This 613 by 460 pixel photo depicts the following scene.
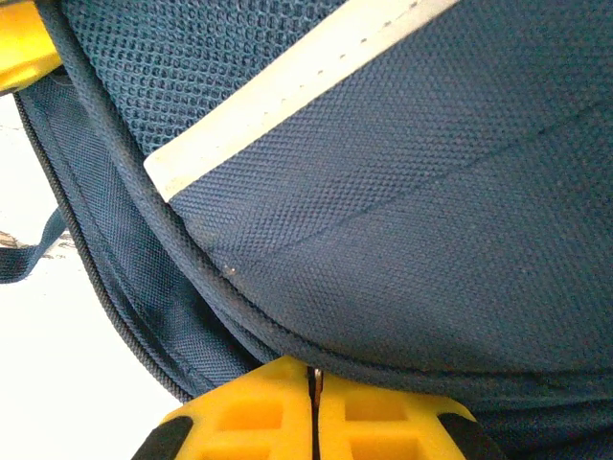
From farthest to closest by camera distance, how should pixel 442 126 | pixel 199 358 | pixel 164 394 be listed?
1. pixel 164 394
2. pixel 199 358
3. pixel 442 126

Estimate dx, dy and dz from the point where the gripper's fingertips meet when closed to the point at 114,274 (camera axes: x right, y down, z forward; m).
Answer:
(-0.062, -0.022, 0.023)

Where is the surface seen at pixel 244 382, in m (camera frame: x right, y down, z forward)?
(-0.013, 0.031, 0.075)

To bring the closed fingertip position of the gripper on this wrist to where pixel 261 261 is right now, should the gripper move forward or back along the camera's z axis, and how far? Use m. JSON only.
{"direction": "back", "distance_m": 0.020}

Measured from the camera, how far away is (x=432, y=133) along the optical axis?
6.3 centimetres

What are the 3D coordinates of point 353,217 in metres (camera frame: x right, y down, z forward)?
(0.008, -0.002, 0.069)

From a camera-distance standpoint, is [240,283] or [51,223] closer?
[240,283]

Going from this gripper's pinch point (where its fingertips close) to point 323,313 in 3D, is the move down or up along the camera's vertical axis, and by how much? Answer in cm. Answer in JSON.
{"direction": "up", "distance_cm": 1.9}

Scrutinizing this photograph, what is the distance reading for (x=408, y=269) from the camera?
6.9 centimetres

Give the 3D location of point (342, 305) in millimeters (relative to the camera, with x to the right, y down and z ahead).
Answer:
(6, 15, 73)

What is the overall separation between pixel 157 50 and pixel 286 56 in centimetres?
2.5

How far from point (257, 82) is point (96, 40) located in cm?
3.3

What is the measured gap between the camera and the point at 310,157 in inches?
2.65

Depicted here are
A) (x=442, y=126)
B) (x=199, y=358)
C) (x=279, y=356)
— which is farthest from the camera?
(x=199, y=358)

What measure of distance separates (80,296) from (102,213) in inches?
3.13

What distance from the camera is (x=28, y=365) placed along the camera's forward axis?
17.5cm

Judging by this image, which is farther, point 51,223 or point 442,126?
point 51,223

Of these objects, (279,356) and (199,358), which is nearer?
(279,356)

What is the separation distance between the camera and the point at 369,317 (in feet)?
0.239

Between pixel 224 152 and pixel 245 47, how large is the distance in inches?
0.76

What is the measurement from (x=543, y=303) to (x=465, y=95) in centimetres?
4.0

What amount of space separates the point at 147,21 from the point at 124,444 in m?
0.177

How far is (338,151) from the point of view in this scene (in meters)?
0.066

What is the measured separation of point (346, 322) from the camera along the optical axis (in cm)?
7.4

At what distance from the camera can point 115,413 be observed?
17.0 cm

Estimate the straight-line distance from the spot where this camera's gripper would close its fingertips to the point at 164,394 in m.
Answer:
0.108

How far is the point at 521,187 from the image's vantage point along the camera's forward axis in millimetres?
63
